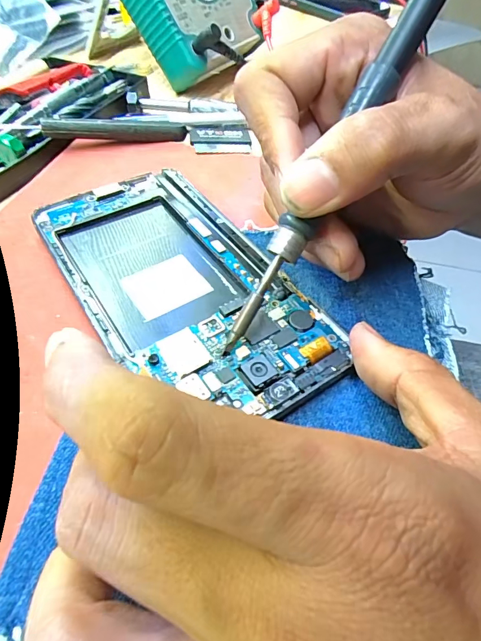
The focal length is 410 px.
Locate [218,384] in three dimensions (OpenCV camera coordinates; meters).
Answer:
(-0.007, 0.022, 0.138)

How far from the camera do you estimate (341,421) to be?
13.6 cm

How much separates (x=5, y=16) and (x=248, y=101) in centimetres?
30.0

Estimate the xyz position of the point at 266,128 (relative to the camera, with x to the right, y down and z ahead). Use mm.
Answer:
(9, -66, 140)

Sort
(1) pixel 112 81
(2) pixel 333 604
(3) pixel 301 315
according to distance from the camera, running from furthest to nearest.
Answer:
(1) pixel 112 81 → (3) pixel 301 315 → (2) pixel 333 604

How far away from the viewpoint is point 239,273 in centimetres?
17.1

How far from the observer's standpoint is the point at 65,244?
185 mm

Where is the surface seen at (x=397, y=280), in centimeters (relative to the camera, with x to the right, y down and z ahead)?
(6.8, -1.7, 17.7)

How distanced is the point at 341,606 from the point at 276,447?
0.025 meters

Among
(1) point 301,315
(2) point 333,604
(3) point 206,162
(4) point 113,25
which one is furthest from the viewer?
(4) point 113,25

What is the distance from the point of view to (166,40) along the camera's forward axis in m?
0.294

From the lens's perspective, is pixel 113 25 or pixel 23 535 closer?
pixel 23 535

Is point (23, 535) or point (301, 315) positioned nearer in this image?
point (23, 535)

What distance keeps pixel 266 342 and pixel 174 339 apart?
1.33 inches

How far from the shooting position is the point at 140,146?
257mm

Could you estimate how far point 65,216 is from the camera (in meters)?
0.196

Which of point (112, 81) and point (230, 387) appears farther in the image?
point (112, 81)

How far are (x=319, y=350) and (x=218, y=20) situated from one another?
0.980 ft

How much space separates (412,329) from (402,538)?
0.368 feet

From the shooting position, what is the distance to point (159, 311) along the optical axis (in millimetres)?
163

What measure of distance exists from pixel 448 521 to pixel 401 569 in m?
0.012

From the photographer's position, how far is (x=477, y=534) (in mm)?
68

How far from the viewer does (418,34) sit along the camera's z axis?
136 mm
